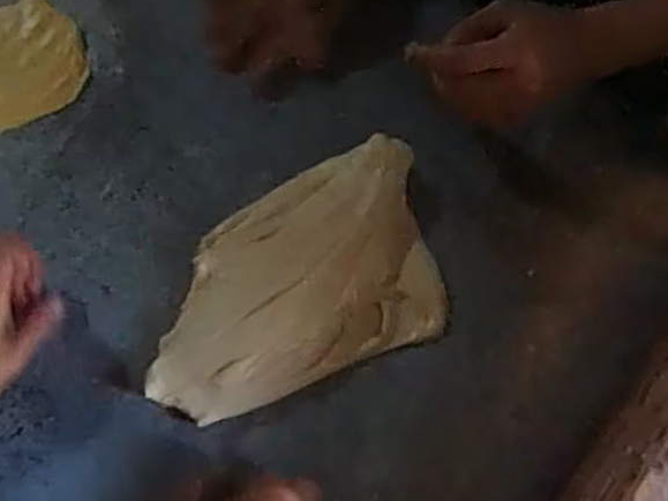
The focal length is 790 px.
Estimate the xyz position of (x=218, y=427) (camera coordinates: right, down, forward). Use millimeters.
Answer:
(-82, 126, 556)

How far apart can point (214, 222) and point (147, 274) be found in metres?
0.066

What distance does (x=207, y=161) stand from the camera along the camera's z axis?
63.7 centimetres

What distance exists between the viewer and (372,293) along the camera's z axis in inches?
23.16

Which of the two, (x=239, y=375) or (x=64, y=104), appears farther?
(x=64, y=104)

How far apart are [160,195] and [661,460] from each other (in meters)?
0.397

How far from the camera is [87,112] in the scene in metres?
0.651

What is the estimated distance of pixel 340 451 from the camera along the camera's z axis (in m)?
0.558

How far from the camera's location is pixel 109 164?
63.7 centimetres

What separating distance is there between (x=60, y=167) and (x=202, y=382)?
225 mm

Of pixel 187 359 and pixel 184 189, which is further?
pixel 184 189

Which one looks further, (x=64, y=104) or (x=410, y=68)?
(x=64, y=104)

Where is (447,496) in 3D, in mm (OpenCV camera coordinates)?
(78, 170, 552)

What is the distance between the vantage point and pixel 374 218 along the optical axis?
1.960ft

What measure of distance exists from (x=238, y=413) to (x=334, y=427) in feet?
0.226

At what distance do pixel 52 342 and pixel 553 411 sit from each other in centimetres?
36.2

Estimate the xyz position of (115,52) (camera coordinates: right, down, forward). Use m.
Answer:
(-0.188, -0.171, 0.669)

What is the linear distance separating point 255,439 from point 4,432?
0.181 metres

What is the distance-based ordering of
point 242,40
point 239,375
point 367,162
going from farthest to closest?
1. point 242,40
2. point 367,162
3. point 239,375

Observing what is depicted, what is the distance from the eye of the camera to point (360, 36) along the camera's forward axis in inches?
25.59

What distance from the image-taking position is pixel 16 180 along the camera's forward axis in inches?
24.54

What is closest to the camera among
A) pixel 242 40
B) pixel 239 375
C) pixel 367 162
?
pixel 239 375

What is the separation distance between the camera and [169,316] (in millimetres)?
572
